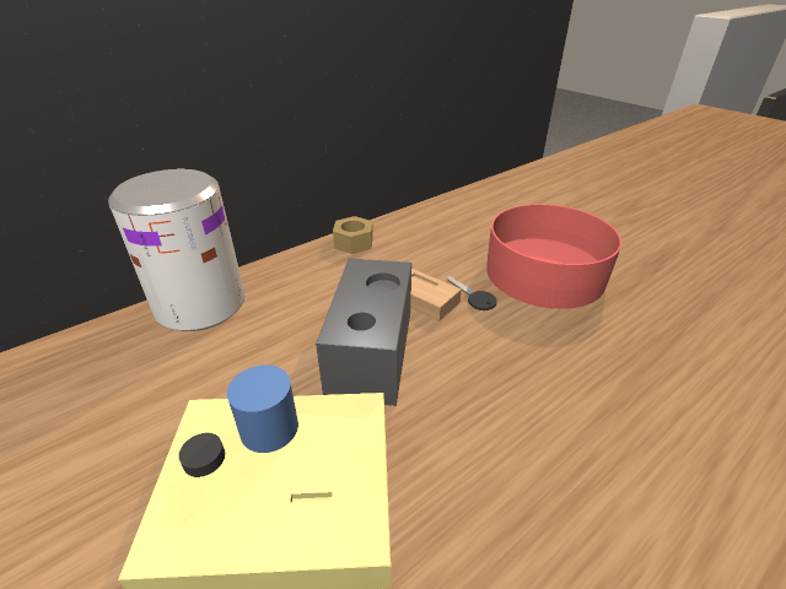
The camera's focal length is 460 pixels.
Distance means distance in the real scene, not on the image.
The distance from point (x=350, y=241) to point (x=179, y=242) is 17 cm.
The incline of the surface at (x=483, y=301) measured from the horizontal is 2°.
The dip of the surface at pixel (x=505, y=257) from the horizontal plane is 89°.
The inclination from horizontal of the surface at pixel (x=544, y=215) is 89°.
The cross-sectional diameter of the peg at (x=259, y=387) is 3 cm.
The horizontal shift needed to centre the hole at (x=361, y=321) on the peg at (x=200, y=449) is 12 cm.
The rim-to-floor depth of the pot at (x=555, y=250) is 4 cm.
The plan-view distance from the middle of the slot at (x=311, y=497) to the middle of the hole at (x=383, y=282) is 15 cm.
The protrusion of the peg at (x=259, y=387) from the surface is 3 cm.
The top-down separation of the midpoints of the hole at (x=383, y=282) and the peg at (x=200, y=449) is 16 cm.
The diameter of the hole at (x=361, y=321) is 2 cm.
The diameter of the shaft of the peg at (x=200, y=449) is 2 cm.
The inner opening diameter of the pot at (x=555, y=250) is 11 cm.
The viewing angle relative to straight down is 54°.
